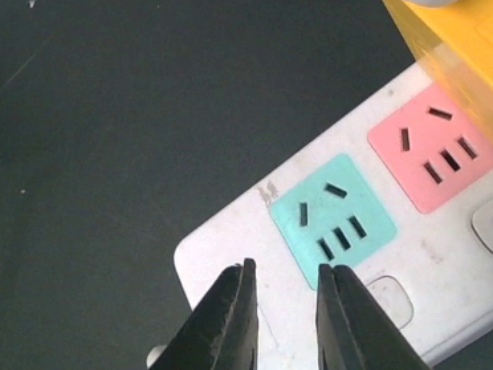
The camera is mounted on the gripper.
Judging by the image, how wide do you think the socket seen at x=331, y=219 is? Somewhere near 33 mm.
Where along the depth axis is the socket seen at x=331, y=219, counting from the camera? Around 169 mm.
